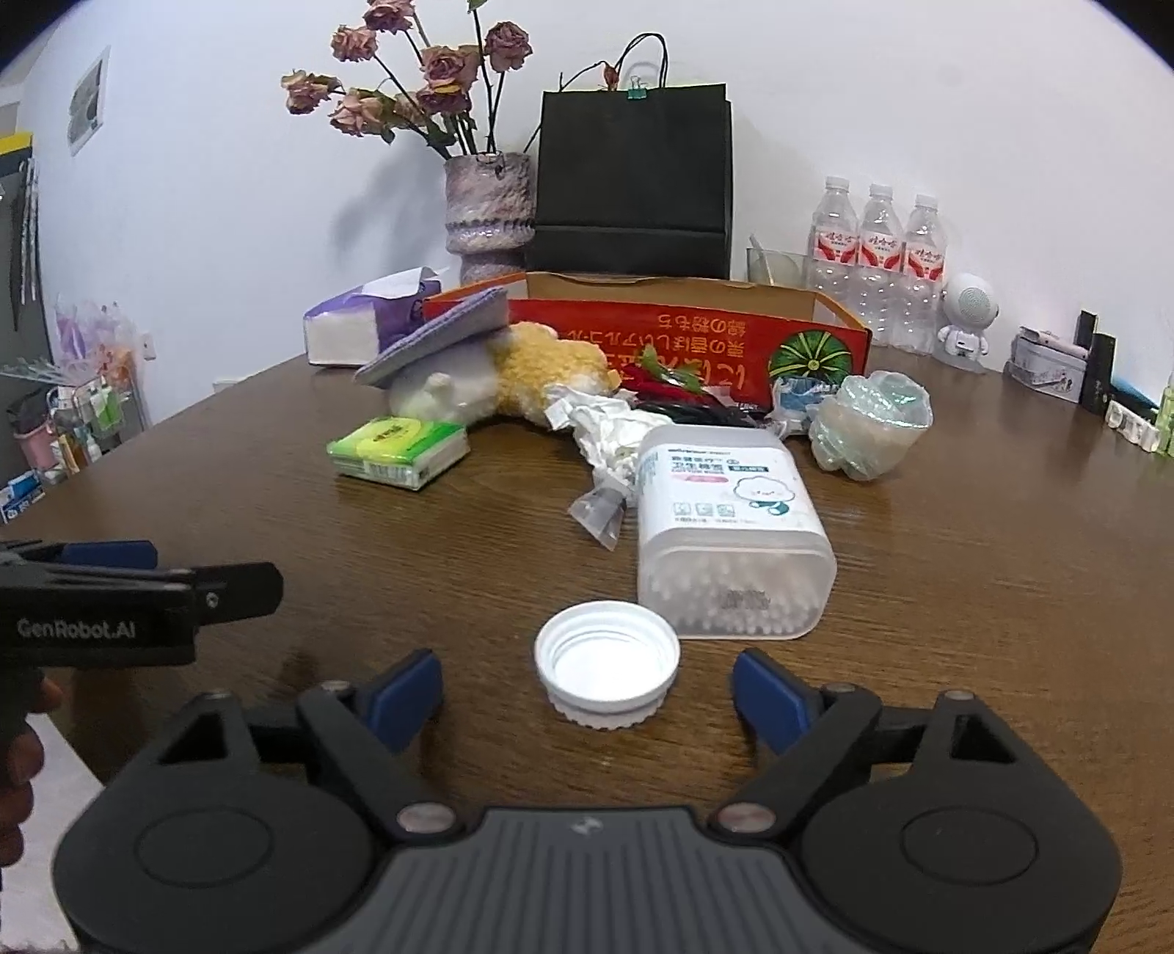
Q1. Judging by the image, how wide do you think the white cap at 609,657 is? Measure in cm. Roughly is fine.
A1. 4 centimeters

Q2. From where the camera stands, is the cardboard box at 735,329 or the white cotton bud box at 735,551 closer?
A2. the white cotton bud box

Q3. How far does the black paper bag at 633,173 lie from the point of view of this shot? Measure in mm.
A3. 582 millimeters

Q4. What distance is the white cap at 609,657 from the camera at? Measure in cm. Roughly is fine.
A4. 15 centimeters

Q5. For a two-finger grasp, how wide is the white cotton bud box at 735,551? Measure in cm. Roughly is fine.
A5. 6 centimeters

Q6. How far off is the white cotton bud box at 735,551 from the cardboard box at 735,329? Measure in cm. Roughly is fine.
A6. 23 centimeters

